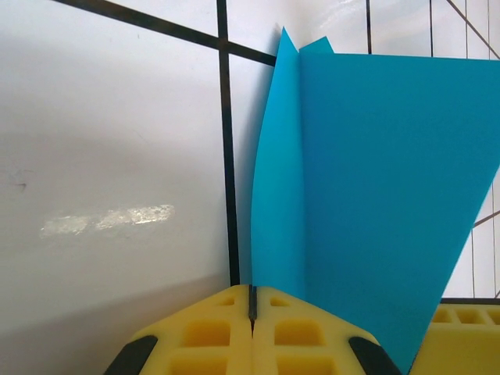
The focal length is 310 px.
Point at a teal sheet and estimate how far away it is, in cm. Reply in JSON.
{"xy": [379, 151], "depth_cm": 10.3}
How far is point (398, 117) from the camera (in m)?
0.098
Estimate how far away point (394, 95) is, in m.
0.098
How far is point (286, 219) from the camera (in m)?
0.115
